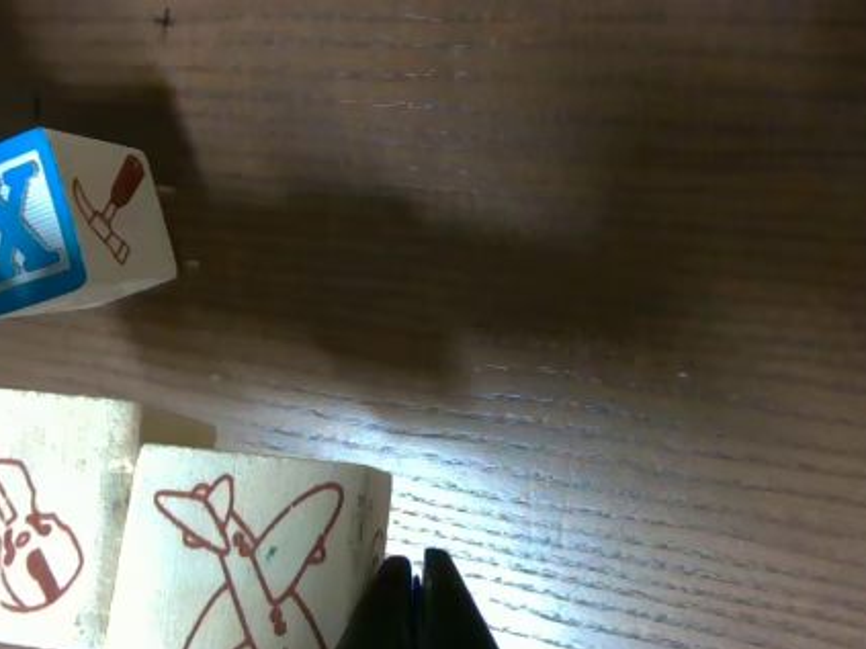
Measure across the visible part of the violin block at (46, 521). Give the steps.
Actual size ~ 3.2 cm
Edges: (20, 643), (74, 397)
Size in pixels = sqrt((74 - 20)**2 + (643 - 397)**2) = 252 px
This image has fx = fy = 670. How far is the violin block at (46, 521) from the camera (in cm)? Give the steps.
Depth = focal length * actual size / size in pixels = 670 * 3.2 / 252 = 8.5 cm
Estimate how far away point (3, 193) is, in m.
0.12
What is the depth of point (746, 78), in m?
0.12
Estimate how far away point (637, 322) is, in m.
0.13
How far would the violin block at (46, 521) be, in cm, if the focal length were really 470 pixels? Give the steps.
Depth = focal length * actual size / size in pixels = 470 * 3.2 / 252 = 6.0 cm
